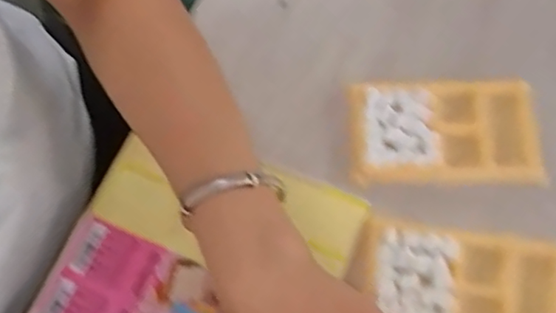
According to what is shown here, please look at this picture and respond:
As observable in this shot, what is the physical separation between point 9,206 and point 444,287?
276 mm

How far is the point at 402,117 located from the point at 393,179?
4.7 centimetres

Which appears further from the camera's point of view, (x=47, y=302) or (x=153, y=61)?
(x=47, y=302)

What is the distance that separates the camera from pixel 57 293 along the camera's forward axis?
1.248 ft

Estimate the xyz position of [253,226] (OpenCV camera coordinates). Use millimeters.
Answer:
(-12, 38, 307)

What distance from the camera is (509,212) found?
1.263 feet

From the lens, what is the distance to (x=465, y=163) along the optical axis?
1.295 feet

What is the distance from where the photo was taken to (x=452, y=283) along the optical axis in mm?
362

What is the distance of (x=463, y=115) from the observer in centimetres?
40.5

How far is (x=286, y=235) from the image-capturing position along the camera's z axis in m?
0.31

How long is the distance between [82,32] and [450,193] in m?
0.26

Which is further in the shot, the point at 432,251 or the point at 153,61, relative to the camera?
the point at 432,251

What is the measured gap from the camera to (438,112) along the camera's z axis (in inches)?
16.07

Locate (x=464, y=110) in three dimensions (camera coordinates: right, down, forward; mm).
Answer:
(137, -34, 407)

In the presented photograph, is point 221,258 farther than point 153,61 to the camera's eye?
No

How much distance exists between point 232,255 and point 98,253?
12.7 cm

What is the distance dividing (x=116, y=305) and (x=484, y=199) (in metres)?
0.26

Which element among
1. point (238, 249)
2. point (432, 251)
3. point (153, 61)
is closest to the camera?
point (238, 249)

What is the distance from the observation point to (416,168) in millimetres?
392

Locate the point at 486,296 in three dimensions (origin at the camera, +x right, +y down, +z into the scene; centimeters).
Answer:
(13.7, 9.1, 36.3)

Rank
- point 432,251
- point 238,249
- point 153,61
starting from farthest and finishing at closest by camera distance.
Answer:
point 432,251 > point 153,61 > point 238,249

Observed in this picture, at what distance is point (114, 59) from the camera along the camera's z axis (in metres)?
0.34

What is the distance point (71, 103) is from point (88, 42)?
98mm
